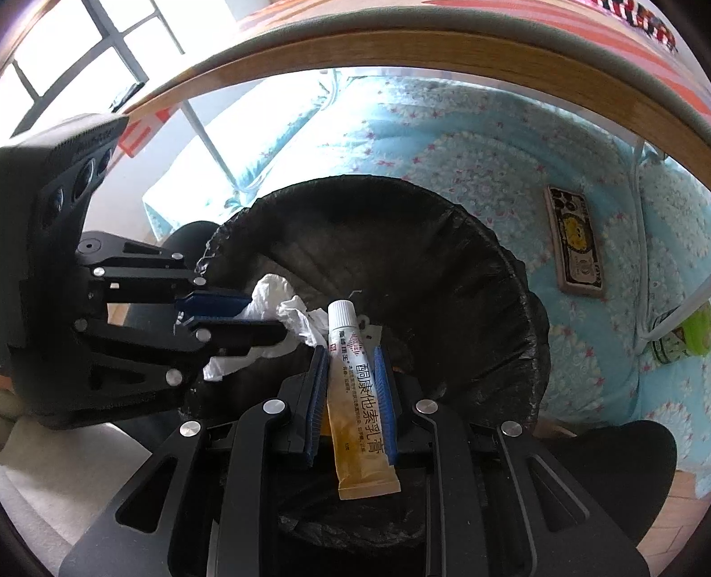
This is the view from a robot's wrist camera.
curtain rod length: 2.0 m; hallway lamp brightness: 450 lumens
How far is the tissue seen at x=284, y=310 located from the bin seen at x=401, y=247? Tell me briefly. The tissue seen at x=284, y=310 and the bin seen at x=401, y=247 are 0.09 metres apart.
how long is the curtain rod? the curtain rod is 2.0 m long.
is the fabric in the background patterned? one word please yes
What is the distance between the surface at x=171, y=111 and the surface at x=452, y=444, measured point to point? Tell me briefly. The distance separating the surface at x=171, y=111 and the surface at x=452, y=444 is roughly 0.53 metres.
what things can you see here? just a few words gripper, ointment tube, tissue, lined bin, phone, floral bedding
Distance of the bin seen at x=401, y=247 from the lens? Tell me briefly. From the lens, the bin seen at x=401, y=247 is about 0.18 metres away.
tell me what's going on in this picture a black robot gripper is holding a white and yellow tube over a bin with a black liner, while another gripper holds a crumpled tissue, with blue floral bedding behind.
